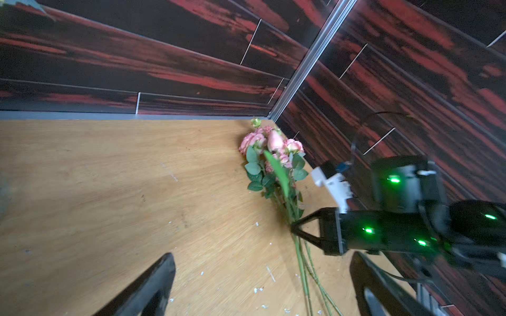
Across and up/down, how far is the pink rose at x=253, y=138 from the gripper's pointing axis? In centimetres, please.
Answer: Left: 1.4 centimetres, down: 7.9 centimetres
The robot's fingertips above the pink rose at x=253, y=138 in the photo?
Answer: No
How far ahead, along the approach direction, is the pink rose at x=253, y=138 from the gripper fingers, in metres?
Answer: Approx. 0.386 metres
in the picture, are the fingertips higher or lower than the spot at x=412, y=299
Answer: Higher
